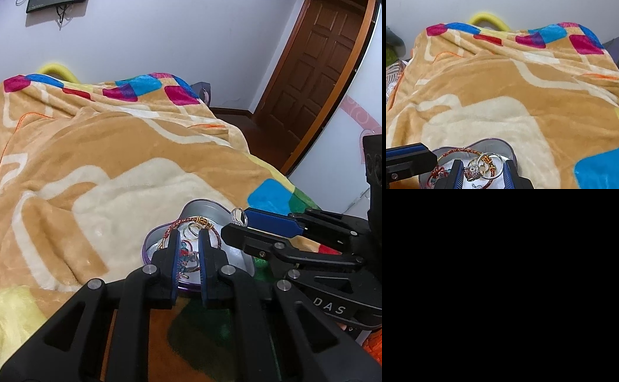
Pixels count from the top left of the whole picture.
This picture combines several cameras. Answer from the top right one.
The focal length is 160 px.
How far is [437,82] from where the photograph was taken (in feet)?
1.028

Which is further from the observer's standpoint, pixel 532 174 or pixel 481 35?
pixel 481 35

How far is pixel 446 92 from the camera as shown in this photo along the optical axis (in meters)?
0.283

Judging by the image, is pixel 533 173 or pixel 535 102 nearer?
pixel 533 173

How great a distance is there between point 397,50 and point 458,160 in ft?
6.219

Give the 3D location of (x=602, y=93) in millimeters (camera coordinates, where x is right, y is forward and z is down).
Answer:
(201, 286, -12)

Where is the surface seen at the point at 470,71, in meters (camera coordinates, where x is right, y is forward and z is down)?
(-0.058, 0.301, -0.044)

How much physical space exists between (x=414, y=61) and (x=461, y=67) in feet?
1.124

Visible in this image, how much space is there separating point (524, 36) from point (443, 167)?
62.6 cm

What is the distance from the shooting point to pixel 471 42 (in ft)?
1.775

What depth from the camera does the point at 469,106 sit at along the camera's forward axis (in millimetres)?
251

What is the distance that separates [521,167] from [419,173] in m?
0.108

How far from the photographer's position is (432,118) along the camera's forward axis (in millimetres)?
247

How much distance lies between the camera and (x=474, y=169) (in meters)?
0.148

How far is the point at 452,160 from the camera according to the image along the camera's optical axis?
0.153 meters

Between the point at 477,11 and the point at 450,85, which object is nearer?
the point at 450,85

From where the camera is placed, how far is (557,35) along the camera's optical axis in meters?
0.575
